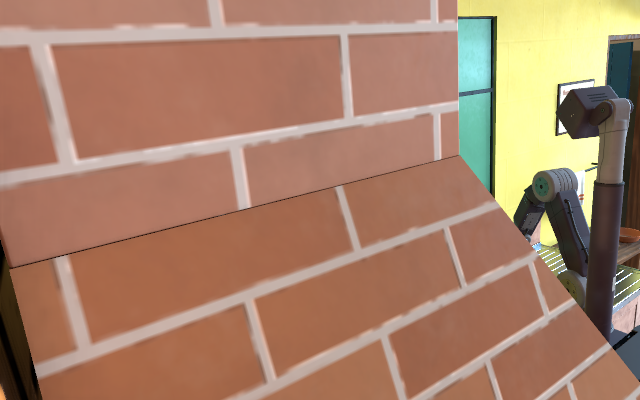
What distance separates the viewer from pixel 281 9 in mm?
279

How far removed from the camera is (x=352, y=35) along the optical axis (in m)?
0.31

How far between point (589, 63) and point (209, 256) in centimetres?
306.5

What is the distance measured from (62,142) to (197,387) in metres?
0.15

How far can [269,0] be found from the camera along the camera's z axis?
273mm

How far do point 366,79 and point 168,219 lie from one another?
0.17 m

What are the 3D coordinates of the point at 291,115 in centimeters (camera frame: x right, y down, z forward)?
(-1.9, -5.7, 29.6)

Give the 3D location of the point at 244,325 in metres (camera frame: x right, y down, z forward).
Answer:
(-0.048, 0.079, 0.274)

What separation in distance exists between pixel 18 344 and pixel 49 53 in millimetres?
203

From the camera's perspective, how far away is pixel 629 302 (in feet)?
6.67

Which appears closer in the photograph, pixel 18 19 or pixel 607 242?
pixel 18 19

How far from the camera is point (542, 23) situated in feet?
7.65

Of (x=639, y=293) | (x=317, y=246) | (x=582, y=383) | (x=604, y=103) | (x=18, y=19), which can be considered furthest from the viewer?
(x=639, y=293)

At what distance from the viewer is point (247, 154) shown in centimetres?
28.3

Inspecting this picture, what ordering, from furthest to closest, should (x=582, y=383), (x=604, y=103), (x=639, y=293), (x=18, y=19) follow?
1. (x=639, y=293)
2. (x=604, y=103)
3. (x=582, y=383)
4. (x=18, y=19)

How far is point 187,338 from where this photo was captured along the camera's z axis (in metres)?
0.26

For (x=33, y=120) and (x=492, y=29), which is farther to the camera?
(x=492, y=29)

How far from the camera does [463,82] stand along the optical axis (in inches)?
82.97

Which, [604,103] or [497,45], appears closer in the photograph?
[604,103]

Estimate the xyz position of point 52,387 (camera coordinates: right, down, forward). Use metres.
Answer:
(-0.136, 0.095, 0.221)

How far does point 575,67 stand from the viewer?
8.466 feet

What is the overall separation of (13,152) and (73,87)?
1.70 inches

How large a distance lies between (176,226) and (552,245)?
297.0cm
